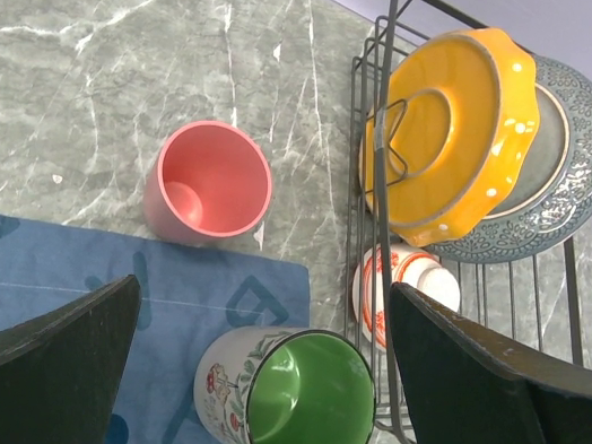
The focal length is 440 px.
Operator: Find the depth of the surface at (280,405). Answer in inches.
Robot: It's about 15.0 in away.
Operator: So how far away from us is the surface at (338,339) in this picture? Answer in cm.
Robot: Estimated at 30.8 cm.
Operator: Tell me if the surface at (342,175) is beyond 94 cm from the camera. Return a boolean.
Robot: false
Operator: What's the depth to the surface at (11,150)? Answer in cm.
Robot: Depth: 32.2 cm.
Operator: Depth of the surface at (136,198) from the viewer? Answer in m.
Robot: Around 0.364 m.
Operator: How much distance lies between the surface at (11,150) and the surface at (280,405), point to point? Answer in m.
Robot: Roughly 0.297 m.
